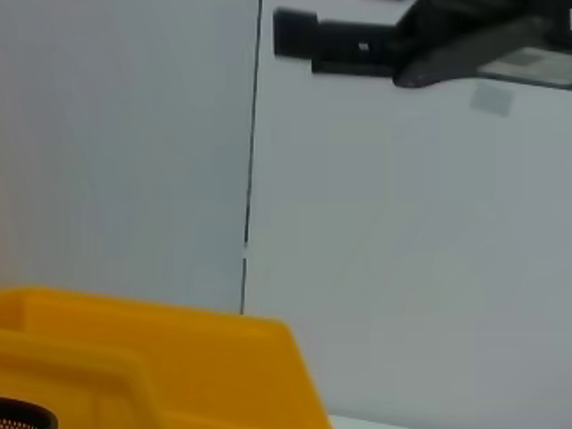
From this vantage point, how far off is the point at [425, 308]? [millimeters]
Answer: 851 mm.
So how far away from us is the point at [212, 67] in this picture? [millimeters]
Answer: 839 mm.
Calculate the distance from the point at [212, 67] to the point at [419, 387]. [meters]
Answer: 0.300 m.
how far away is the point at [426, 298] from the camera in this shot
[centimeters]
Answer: 85.0 cm.
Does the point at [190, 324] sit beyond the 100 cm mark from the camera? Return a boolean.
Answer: False
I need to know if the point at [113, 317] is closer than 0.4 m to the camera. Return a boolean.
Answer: False
